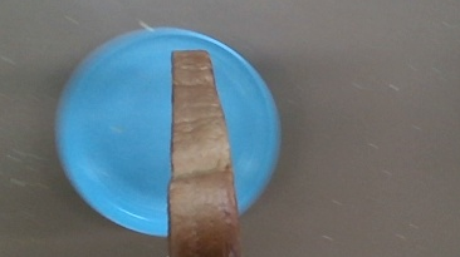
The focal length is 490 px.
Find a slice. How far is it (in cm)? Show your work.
Position in the image: (201, 199)
Edge pixels: (168, 192), (234, 190)
Apparent size = sqrt((234 - 168)**2 + (192 - 190)**2) = 66 px
Physical size ~ 1.7 cm
Depth = focal length * physical size / apparent size = 490 * 1.7 / 66 = 12.6 cm
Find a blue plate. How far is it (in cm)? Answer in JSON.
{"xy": [115, 109], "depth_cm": 45.6}
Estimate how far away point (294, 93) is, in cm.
48.5
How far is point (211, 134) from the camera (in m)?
0.155
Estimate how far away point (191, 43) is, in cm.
44.3
